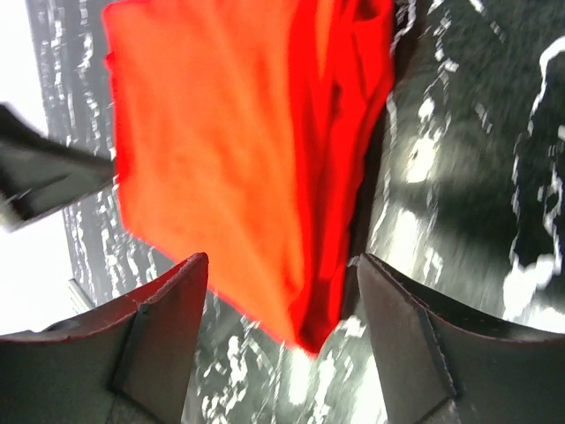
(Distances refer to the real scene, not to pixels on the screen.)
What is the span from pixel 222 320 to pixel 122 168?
0.167 metres

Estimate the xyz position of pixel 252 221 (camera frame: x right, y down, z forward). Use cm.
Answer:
(-1.9, 0.3, 19.7)

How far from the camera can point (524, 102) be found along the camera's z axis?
5.07 inches

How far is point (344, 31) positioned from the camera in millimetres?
142

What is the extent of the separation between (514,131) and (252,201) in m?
0.126

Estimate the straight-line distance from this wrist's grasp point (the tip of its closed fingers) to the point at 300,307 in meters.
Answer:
0.052

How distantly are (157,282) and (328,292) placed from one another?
0.117 meters

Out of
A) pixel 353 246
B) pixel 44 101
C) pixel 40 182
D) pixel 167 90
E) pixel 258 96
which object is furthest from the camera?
pixel 44 101

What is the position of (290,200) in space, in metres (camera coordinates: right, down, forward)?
(0.002, -0.007, 0.173)

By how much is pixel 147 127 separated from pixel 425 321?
0.832 feet

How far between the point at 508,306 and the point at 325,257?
0.086 meters

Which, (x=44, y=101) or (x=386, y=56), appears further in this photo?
(x=44, y=101)

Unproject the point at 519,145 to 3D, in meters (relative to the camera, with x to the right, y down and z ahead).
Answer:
(0.091, -0.027, 0.133)

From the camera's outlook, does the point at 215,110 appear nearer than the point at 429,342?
No

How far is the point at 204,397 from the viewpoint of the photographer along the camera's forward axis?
39.1 centimetres

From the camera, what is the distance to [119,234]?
46.8 centimetres

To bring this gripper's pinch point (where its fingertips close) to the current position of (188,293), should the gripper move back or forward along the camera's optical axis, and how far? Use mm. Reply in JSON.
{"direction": "back", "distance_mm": 29}

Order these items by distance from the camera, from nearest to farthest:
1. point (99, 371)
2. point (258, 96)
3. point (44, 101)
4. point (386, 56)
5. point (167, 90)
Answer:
point (99, 371), point (386, 56), point (258, 96), point (167, 90), point (44, 101)

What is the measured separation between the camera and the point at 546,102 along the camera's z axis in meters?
0.124

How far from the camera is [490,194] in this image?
0.472 ft

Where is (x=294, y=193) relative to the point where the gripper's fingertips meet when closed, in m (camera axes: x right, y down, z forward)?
(0.006, -0.030, 0.020)

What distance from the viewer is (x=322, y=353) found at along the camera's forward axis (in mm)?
237

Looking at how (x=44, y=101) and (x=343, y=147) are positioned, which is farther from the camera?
(x=44, y=101)

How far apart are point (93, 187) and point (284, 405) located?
24.7cm

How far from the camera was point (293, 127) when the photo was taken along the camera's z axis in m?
0.160

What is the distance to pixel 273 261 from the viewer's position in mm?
191

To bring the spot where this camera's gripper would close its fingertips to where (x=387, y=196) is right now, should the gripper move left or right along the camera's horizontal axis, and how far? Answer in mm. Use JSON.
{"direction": "right", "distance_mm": 54}
